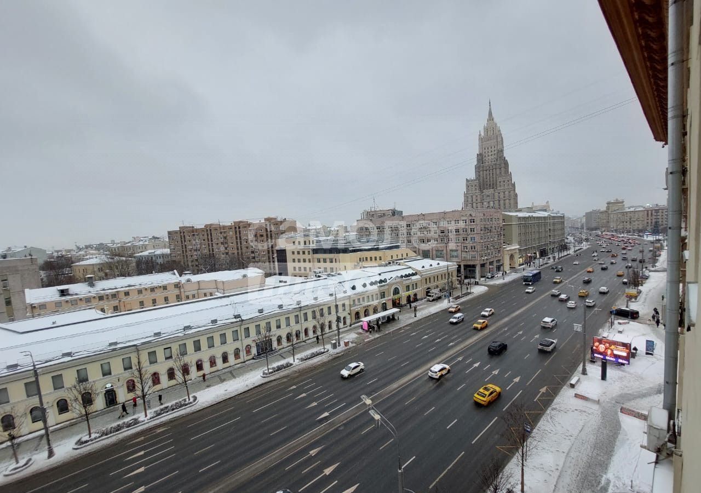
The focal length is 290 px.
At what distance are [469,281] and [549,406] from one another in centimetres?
4895

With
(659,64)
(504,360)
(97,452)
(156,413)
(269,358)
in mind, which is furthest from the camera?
(269,358)

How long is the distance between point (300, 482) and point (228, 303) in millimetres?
26384

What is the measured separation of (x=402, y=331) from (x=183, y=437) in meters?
28.9

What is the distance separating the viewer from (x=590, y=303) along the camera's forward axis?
46.3 m

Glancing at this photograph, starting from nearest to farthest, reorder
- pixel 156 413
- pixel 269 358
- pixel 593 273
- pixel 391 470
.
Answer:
1. pixel 391 470
2. pixel 156 413
3. pixel 269 358
4. pixel 593 273

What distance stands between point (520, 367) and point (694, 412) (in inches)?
1165

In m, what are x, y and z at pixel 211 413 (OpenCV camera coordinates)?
(-12.05, 14.47, 25.39)

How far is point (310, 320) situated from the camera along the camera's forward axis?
42.2 m

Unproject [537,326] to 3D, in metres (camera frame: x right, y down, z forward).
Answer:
(25.31, 10.86, 39.59)

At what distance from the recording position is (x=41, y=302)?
167 ft

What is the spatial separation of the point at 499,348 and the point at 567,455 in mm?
14633

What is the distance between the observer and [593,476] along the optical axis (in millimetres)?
16250

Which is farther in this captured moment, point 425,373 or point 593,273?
point 593,273

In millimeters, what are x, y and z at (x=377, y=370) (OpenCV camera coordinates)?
(2773, 12895, 30547)

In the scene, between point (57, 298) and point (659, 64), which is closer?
point (659, 64)

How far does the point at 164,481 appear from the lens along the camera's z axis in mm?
18062

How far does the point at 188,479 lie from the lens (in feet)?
59.5

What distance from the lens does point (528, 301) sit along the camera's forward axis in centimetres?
5284

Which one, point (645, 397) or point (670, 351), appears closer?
point (670, 351)

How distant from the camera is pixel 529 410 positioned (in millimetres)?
21875

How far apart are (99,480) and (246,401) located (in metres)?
10.4

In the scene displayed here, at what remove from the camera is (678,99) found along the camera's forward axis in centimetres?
761
